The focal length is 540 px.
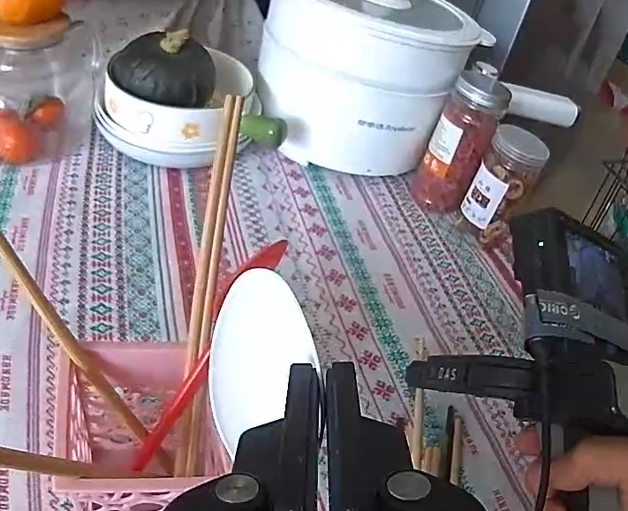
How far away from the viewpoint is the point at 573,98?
1.19 m

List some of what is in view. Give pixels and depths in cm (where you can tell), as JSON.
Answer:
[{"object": "white spoon", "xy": [262, 343]}, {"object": "pink perforated basket", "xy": [128, 493], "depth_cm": 20.6}, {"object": "dark squash", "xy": [163, 87], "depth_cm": 46.6}, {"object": "white pot", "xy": [366, 87], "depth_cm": 49.8}, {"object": "red spoon", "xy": [268, 254]}]

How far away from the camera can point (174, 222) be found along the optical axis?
0.46m

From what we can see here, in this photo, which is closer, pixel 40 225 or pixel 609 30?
pixel 40 225

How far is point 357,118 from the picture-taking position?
1.707ft

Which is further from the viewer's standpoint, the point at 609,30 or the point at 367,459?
the point at 609,30

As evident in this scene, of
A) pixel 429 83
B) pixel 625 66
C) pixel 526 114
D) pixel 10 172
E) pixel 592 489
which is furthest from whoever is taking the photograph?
pixel 625 66

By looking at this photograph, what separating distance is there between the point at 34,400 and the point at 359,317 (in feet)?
0.84

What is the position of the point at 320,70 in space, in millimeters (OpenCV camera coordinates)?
(6, -177, 499)

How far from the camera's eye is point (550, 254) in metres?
0.26

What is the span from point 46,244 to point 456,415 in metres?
0.35

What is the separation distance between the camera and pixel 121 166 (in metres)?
0.50

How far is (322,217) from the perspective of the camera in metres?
0.52

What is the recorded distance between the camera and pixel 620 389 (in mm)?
204

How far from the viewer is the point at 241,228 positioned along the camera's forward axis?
18.98 inches

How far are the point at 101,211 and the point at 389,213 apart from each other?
0.930 feet

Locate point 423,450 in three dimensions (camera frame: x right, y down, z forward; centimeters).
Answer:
(7.5, 13.5, 35.2)

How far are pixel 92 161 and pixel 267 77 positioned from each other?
201 millimetres
